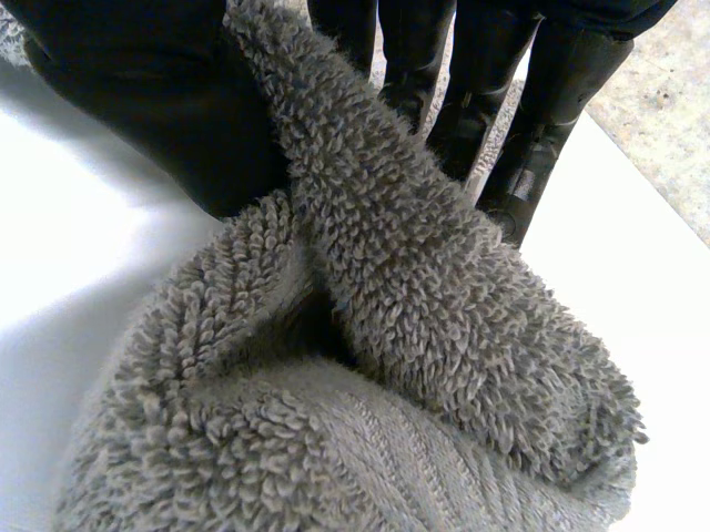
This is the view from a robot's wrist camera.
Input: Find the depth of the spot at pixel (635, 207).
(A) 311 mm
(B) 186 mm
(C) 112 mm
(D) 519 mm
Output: D
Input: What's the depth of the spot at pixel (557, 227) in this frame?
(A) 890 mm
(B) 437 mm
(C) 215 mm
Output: B
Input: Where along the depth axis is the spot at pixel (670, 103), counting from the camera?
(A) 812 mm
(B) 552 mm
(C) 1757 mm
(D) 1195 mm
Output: B
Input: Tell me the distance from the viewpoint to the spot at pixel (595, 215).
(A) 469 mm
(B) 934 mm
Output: A
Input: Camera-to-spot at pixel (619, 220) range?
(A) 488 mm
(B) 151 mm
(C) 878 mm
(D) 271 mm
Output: A
